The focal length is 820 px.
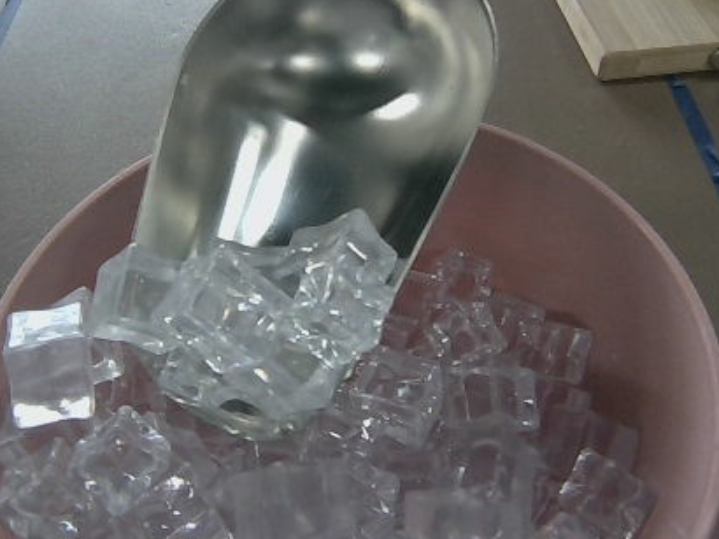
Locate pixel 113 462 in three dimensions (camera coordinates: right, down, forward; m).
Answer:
(-0.064, 0.050, 0.212)

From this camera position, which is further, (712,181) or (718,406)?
(712,181)

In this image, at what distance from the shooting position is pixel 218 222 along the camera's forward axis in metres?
0.231

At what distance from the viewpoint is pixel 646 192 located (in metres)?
0.395

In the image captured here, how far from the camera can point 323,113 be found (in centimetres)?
23.7

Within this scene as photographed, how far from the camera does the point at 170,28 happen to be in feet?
1.632

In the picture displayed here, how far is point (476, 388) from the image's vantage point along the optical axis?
0.857ft

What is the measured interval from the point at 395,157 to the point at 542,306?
0.089 meters

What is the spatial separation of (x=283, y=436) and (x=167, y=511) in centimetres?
3.7

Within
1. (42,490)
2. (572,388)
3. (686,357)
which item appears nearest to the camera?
(42,490)

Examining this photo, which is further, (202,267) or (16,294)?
(16,294)

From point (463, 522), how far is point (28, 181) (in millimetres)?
300

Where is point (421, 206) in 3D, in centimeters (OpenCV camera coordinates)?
(1.8, -1.8, 23.7)

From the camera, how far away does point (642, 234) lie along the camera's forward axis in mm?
255

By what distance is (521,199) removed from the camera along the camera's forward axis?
28.8 centimetres

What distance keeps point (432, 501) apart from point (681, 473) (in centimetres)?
6.5

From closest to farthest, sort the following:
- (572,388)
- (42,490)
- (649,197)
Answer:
(42,490) → (572,388) → (649,197)

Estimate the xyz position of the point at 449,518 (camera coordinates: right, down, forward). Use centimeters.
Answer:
(2.3, 6.3, 21.1)

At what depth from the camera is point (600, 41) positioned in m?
0.448

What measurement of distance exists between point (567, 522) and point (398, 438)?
0.178 feet

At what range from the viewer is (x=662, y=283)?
0.246m

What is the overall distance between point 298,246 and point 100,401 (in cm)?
7.1

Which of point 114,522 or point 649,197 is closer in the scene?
point 114,522
